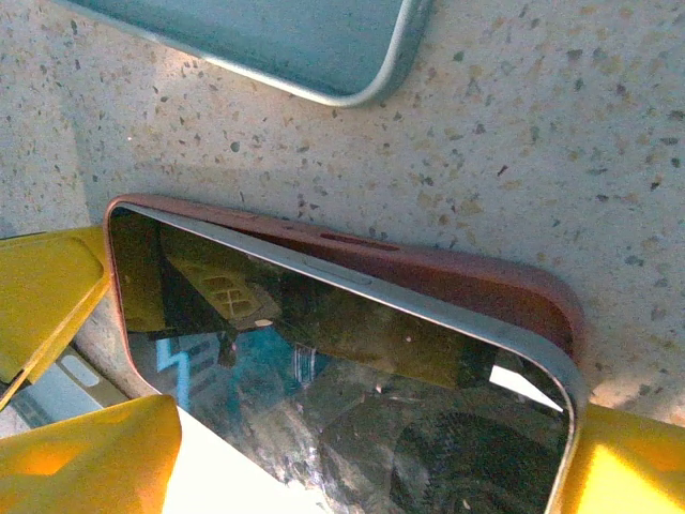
Which is closer to the camera if you compare the spot at pixel (x=263, y=165) and the pink case at (x=428, y=273)?
The pink case at (x=428, y=273).
For the phone at (x=320, y=344) and the spot at pixel (x=533, y=374), whose distance to the camera is larger?
The phone at (x=320, y=344).
In three-dimensional space, how far apart are the pink case at (x=428, y=273) and the spot at pixel (x=533, y=374)? Roughly is fine.
0.03 metres.
What depth does the camera see the spot at pixel (x=42, y=120) at? Roughly is fine.
0.17 metres.
Taking the spot at pixel (x=593, y=323) as the reference, how far behind it is the spot at pixel (x=310, y=472) in depth? Roughly is fine.
0.02 metres.
Estimate the camera's range to the spot at pixel (x=413, y=45). Roughly is fine.
0.09 metres.
